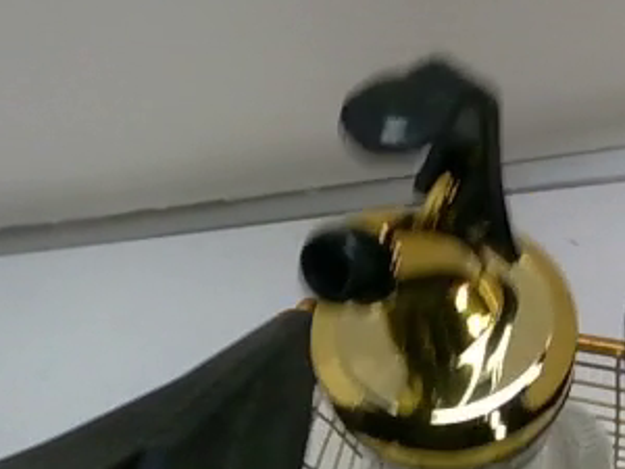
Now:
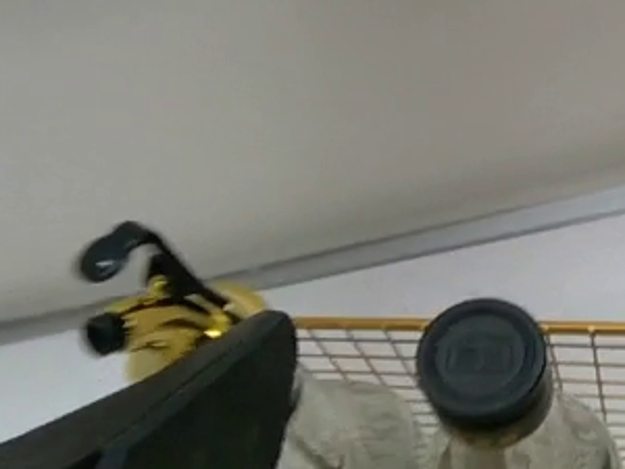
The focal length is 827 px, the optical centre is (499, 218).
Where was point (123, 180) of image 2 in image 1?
[167, 73]
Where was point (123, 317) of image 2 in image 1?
moved
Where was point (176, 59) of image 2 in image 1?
out of view
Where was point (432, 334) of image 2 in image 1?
moved
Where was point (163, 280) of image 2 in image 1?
moved
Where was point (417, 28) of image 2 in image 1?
out of view
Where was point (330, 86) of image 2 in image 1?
out of view
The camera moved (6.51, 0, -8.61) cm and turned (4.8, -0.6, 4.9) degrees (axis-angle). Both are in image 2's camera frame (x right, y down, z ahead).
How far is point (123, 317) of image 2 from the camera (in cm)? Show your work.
Match in image 1: it moved, so can't triangulate
Depth by eye ≈ 15.9 cm
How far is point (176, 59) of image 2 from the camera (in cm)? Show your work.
Match in image 1: out of view, so can't triangulate
Depth by eye ≈ 44.5 cm
